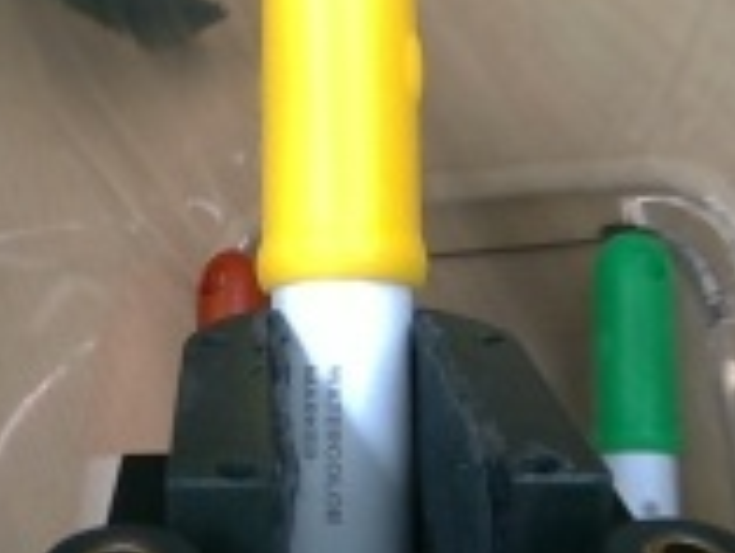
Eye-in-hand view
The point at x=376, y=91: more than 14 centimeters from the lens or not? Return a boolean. false
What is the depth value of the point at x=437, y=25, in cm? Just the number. 26.2
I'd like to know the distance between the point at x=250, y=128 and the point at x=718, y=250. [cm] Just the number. 11.4
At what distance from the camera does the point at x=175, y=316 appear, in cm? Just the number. 24.1
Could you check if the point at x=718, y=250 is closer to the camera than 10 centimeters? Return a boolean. false
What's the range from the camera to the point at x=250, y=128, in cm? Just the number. 25.6
